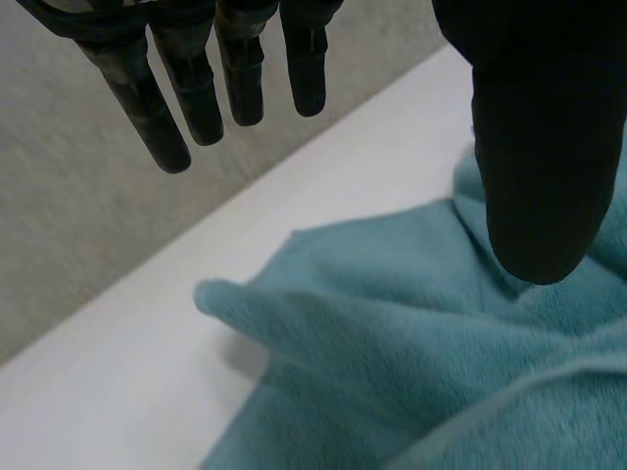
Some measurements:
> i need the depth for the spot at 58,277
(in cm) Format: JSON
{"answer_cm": 58.7}
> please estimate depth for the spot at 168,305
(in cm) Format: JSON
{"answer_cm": 49.1}
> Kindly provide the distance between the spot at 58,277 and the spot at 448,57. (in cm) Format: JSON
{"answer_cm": 84.6}
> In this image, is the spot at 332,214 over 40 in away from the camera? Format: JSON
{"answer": false}
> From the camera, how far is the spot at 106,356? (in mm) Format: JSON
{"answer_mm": 470}
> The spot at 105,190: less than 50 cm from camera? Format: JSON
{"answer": false}
